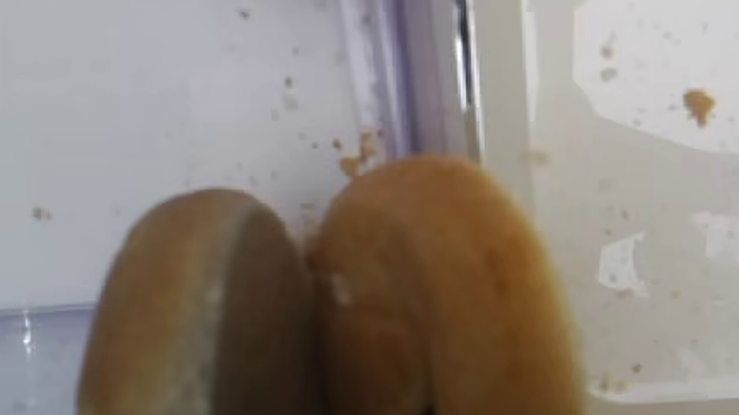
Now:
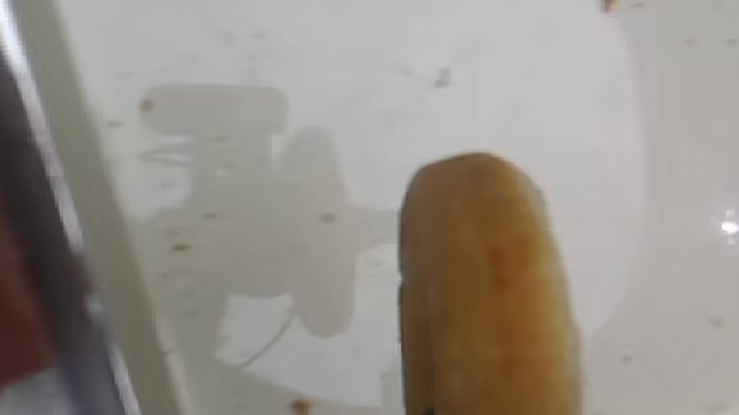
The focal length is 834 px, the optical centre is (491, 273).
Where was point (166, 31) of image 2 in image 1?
out of view
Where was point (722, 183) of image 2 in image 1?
out of view
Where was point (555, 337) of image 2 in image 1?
moved
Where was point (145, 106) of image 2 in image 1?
out of view
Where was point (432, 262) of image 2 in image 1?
moved
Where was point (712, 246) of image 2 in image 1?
out of view
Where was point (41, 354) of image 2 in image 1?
out of view
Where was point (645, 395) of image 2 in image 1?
out of view
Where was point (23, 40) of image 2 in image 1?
out of view
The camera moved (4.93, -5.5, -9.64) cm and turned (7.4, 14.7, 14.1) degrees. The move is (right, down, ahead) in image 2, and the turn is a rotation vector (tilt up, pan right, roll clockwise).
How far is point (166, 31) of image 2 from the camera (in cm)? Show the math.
Same point in image 1: out of view, so can't triangulate
Depth by eye ≈ 22.8 cm
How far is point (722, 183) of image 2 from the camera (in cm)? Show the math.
Same point in image 1: out of view, so can't triangulate
Depth by eye ≈ 28.7 cm
